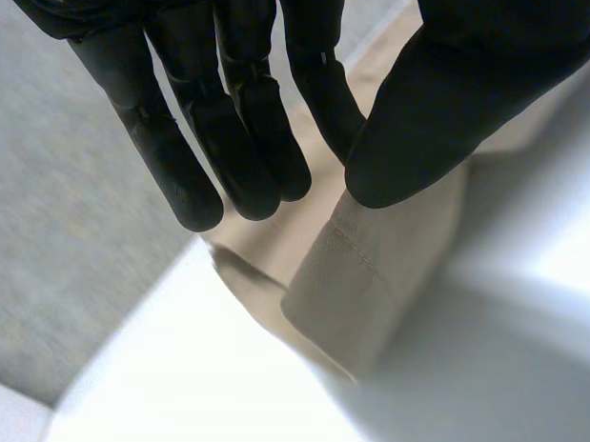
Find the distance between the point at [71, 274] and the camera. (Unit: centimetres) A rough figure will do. Roughly 60 centimetres from the viewpoint.
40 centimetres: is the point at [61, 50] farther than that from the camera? yep
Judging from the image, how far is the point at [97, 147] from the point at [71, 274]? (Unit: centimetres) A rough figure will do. I get 21 centimetres.
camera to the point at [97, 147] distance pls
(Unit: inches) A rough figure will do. Approximately 23 inches.
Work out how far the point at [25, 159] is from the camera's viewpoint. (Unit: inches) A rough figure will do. 22 inches or so.
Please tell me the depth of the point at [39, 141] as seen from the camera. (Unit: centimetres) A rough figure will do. 56 centimetres or so.
